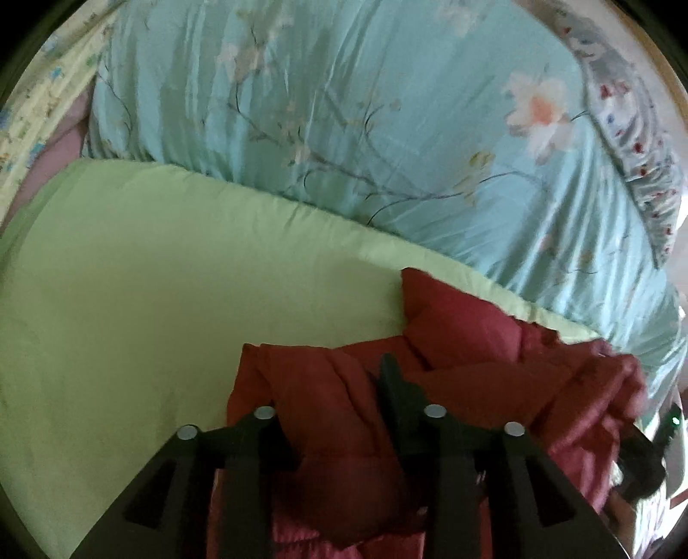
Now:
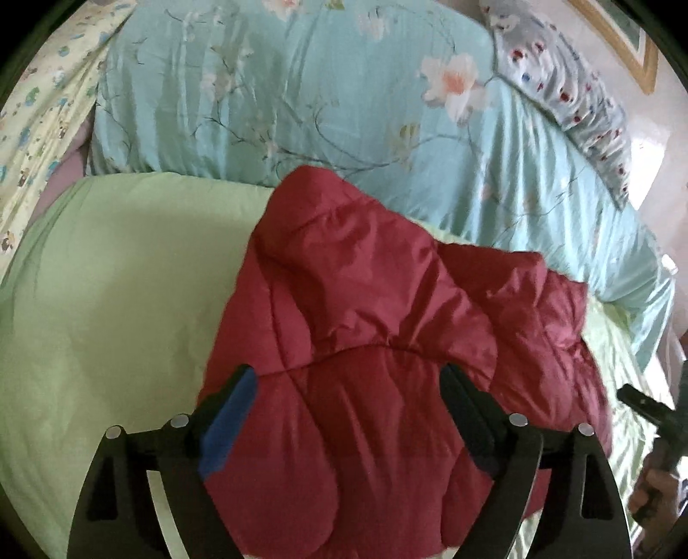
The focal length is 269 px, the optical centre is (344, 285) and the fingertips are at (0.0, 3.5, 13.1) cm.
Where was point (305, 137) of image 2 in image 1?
[348, 145]
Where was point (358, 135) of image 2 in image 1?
[418, 154]
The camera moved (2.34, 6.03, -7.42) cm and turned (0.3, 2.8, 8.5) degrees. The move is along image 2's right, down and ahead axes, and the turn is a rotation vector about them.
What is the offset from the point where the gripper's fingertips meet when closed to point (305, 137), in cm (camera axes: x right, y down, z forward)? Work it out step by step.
In image 1: (348, 145)
Lens distortion: too large to triangulate
Depth ≈ 28.4 cm
Right of the camera ≈ -4.8 cm
Down from the camera ≈ -17.6 cm
From the fingertips = (right, down, depth) - fingertips = (-4.8, -17.6, 28.4) - (0.0, 3.5, 13.1) = (-4.8, -21.1, 15.3) cm
Would closing now pinch that exact spot? no
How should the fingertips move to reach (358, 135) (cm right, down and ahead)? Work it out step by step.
In image 1: (418, 154)
Lens distortion: too large to triangulate
Depth ≈ 27.2 cm
Right of the camera ≈ 1.5 cm
Down from the camera ≈ -17.1 cm
From the fingertips = (right, down, depth) - fingertips = (1.5, -17.1, 27.2) - (0.0, 3.5, 13.1) = (1.5, -20.6, 14.1) cm
Would closing now pinch that exact spot? no
